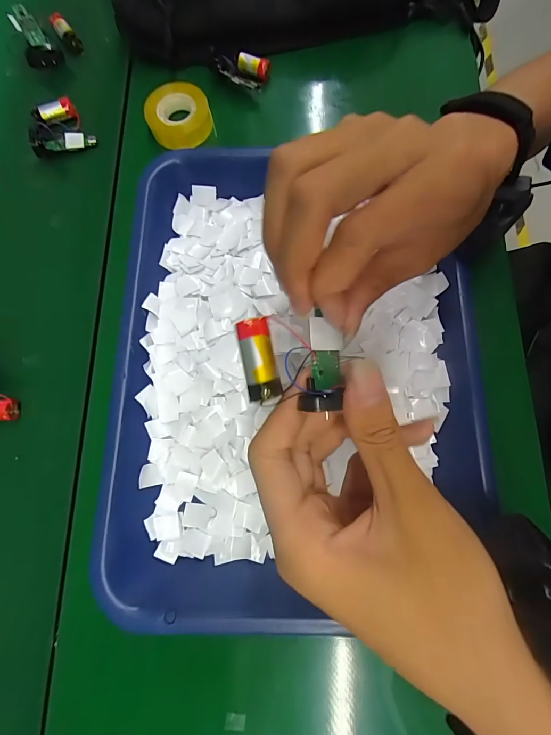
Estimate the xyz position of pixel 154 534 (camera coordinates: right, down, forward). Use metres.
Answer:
(-0.083, 0.113, 0.253)

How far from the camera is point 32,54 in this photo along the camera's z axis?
0.312 meters

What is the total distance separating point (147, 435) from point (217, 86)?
33.3 cm

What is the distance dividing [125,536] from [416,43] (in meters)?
0.524

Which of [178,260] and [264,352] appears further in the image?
[178,260]

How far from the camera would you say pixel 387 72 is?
0.354m

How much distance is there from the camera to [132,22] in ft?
0.952

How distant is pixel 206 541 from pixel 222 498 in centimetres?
2.9

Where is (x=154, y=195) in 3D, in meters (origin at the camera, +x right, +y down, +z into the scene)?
(-0.097, -0.139, 0.269)

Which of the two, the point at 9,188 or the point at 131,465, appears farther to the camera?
the point at 9,188

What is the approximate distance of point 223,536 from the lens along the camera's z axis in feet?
0.822

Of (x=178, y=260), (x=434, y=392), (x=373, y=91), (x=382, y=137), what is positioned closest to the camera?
(x=382, y=137)

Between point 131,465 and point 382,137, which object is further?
point 131,465

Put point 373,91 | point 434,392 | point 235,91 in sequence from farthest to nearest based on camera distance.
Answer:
1. point 373,91
2. point 235,91
3. point 434,392

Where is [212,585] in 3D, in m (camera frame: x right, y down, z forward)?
(-0.040, 0.138, 0.237)

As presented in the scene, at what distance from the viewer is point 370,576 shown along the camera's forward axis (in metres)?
0.126

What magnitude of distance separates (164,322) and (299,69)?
313mm

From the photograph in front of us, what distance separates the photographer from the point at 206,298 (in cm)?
25.9

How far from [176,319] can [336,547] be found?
0.605 feet

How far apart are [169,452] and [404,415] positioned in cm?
17.1

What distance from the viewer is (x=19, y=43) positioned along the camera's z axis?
30.9 cm

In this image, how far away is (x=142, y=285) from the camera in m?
0.258

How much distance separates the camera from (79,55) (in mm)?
332
